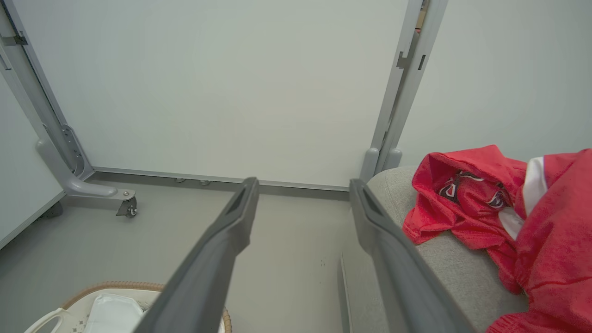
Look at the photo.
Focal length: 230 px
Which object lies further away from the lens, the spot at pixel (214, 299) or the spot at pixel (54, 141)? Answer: spot at pixel (54, 141)
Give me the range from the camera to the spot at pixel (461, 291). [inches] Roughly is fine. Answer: 9
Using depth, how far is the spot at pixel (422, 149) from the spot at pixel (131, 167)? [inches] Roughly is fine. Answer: 38
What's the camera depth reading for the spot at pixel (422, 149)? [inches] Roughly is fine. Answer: 27
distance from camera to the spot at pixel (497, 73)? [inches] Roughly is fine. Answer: 22
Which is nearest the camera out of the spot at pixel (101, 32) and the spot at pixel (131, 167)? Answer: spot at pixel (101, 32)
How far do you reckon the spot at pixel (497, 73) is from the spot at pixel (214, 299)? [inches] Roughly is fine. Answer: 31
